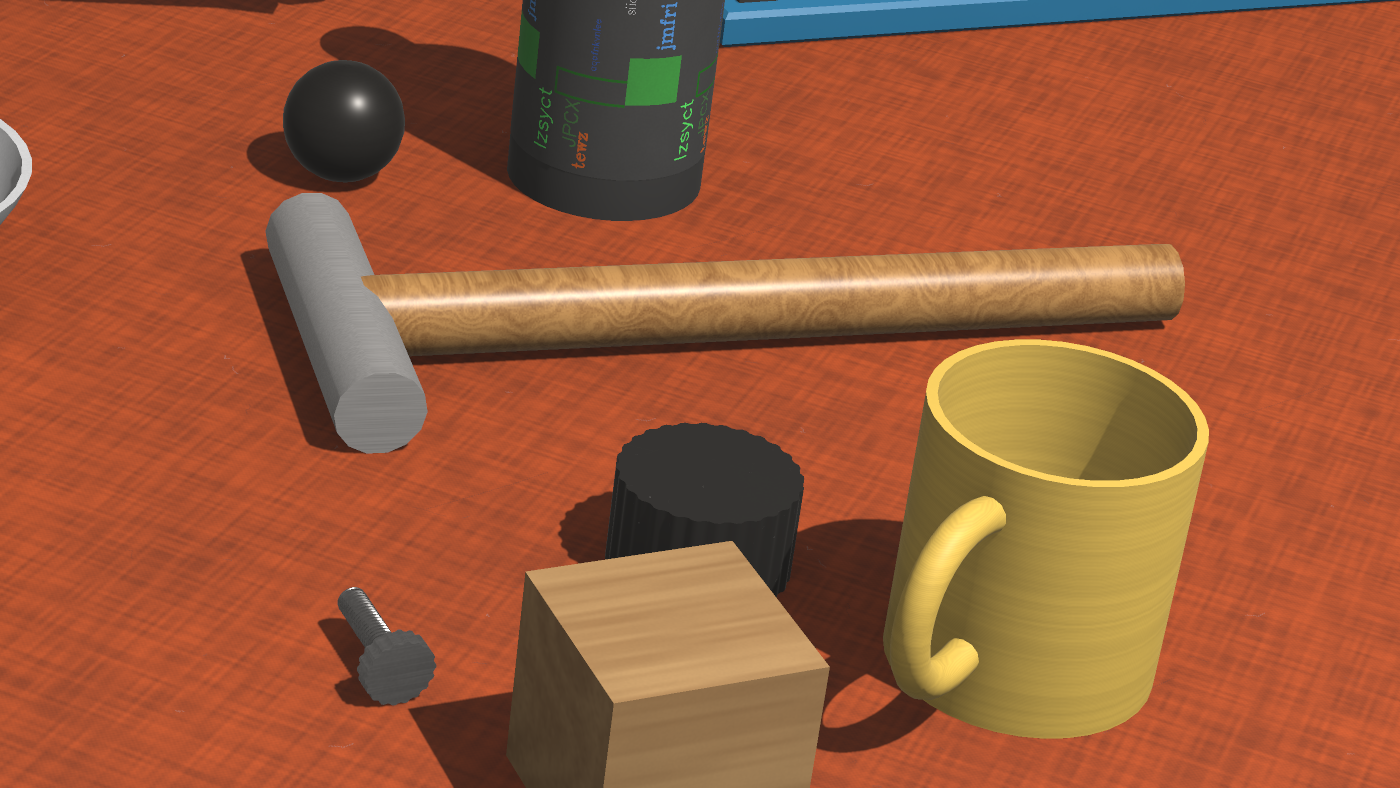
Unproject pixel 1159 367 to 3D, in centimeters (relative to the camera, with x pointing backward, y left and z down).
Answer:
(-100.3, -14.5, -0.8)

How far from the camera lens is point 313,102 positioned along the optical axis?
1024 millimetres

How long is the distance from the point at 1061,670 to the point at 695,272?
0.211m

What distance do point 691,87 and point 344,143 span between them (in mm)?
114

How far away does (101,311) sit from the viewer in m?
0.957

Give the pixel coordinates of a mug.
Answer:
(1039, 542)

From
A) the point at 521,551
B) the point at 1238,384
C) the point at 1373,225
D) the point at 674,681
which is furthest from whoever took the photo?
the point at 1373,225

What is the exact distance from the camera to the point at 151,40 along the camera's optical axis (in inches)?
44.30

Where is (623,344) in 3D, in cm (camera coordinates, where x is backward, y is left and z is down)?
(-96.7, 2.3, -1.5)

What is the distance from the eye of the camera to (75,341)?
37.00 inches

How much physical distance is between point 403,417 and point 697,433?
0.285 ft

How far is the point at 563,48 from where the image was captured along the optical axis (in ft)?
3.349

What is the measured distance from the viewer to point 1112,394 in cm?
84.7

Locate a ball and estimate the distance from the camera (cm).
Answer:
(343,121), 102.2 cm

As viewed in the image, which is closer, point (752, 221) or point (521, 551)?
point (521, 551)

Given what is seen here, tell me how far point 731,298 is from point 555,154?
10.4cm

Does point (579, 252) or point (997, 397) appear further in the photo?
point (579, 252)

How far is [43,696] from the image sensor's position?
79.0cm

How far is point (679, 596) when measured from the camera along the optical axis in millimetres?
761
